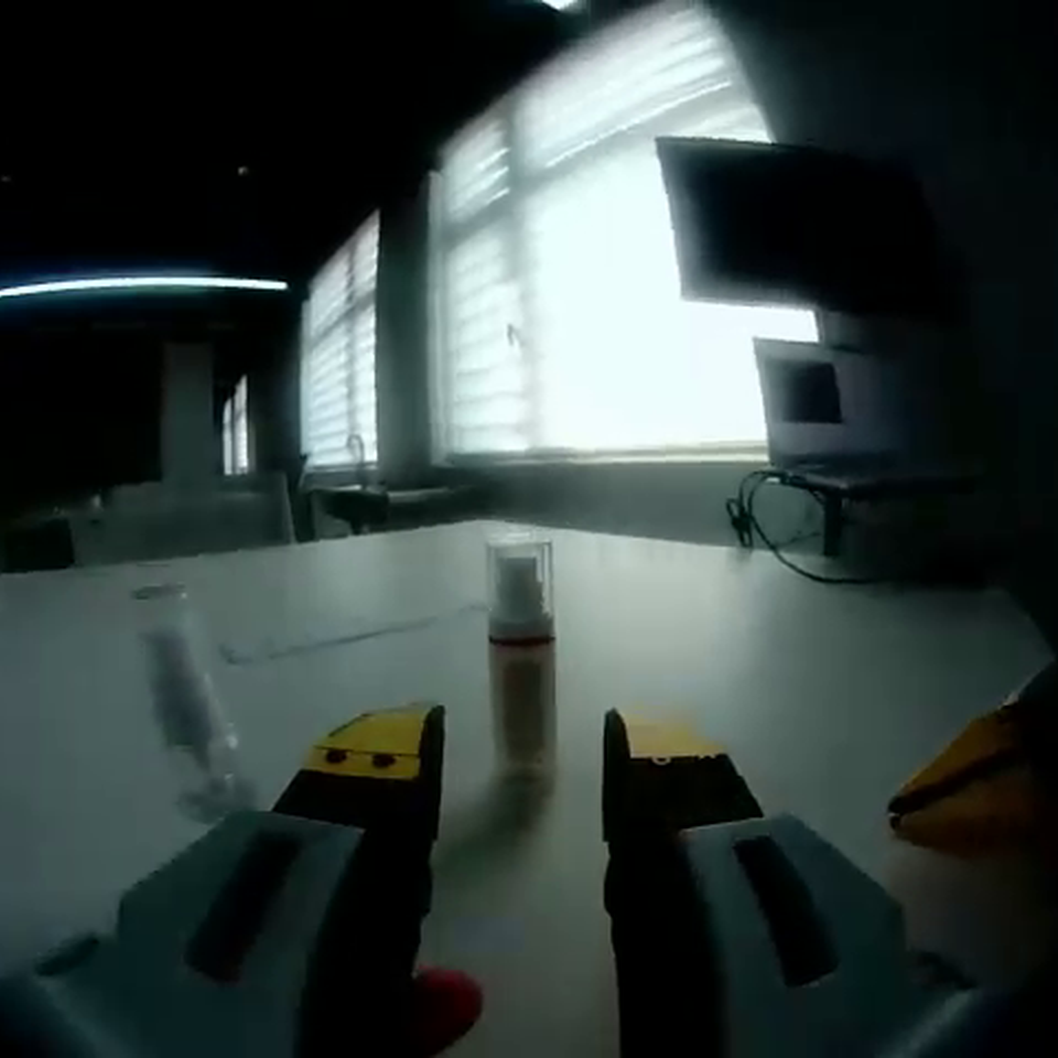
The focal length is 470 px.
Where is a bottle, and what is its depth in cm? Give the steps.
Position in the image: (521, 560)
Endpoints: (491, 656), (555, 655)
Apparent size = √((555 − 491)² + (656 − 655)²) = 64 px
Actual size ≈ 2.7 cm
Depth = focal length × actual size / apparent size = 470 × 2.7 / 64 = 19.8 cm
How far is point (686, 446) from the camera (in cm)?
128.0
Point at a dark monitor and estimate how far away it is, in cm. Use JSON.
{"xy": [781, 225], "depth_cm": 62.4}
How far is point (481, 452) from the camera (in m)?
2.010
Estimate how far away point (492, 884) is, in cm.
13.5
